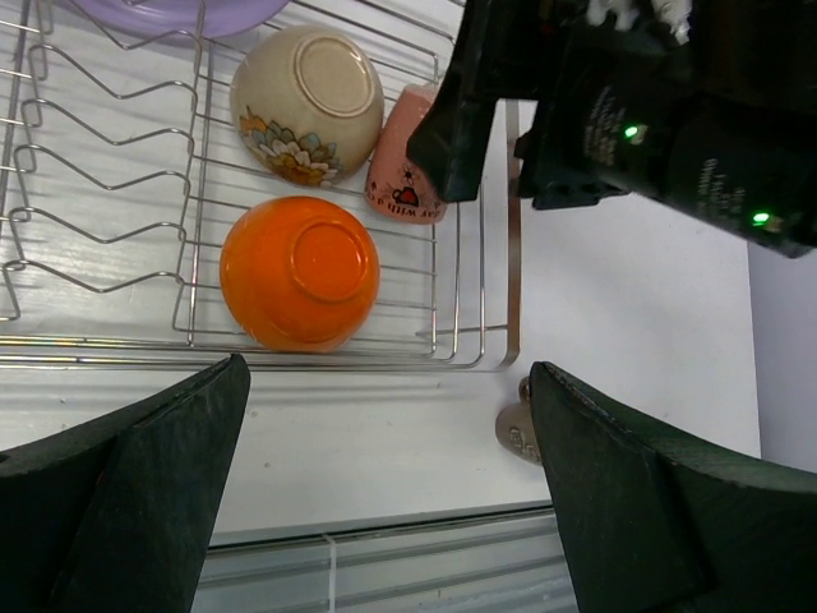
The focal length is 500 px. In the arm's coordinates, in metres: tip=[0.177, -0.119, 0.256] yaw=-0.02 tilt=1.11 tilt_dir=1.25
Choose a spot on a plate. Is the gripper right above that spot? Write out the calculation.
Plate: at (143, 18)
Where the gripper would land: (221, 375)
Error right in the picture ~ -0.073 m
Error up in the picture ~ 0.242 m
Picture right, in the arm's axes = (cos(yaw), sin(yaw)) = (cos(-0.02), sin(-0.02)) = (1.000, -0.020)
Picture up, in the arm's axes = (-sin(yaw), cos(yaw)) = (0.020, 1.000)
Move = error right * picture right + error up * picture up = -0.073 * (1.000, -0.020) + 0.242 * (0.020, 1.000) = (-0.068, 0.243) m
New position = tip + move = (0.177, -0.119) + (-0.068, 0.243) = (0.109, 0.124) m
Distance to move = sqrt((-0.068)**2 + 0.243**2) = 0.252 m
Lined up (within 0.02 m)? 0.252 >= 0.02, so no
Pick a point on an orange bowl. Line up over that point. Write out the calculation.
Orange bowl: at (299, 258)
Where the gripper would land: (221, 375)
Error right in the picture ~ 0.028 m
Error up in the picture ~ 0.074 m
Picture right, in the arm's axes = (cos(yaw), sin(yaw)) = (cos(-0.02), sin(-0.02)) = (1.000, -0.020)
Picture up, in the arm's axes = (-sin(yaw), cos(yaw)) = (0.020, 1.000)
Move = error right * picture right + error up * picture up = 0.028 * (1.000, -0.020) + 0.074 * (0.020, 1.000) = (0.029, 0.073) m
New position = tip + move = (0.177, -0.119) + (0.029, 0.073) = (0.206, -0.046) m
Distance to move = sqrt(0.029**2 + 0.073**2) = 0.079 m
Lined up before moving (within 0.02 m)? 0.079 >= 0.02, so no
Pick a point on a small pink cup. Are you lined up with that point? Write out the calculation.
Small pink cup: at (401, 192)
Where the gripper would land: (221, 375)
Error right in the picture ~ 0.102 m
Error up in the picture ~ 0.135 m
Picture right, in the arm's axes = (cos(yaw), sin(yaw)) = (cos(-0.02), sin(-0.02)) = (1.000, -0.020)
Picture up, in the arm's axes = (-sin(yaw), cos(yaw)) = (0.020, 1.000)
Move = error right * picture right + error up * picture up = 0.102 * (1.000, -0.020) + 0.135 * (0.020, 1.000) = (0.105, 0.133) m
New position = tip + move = (0.177, -0.119) + (0.105, 0.133) = (0.282, 0.014) m
Distance to move = sqrt(0.105**2 + 0.133**2) = 0.169 m
Lined up (within 0.02 m)? 0.169 >= 0.02, so no
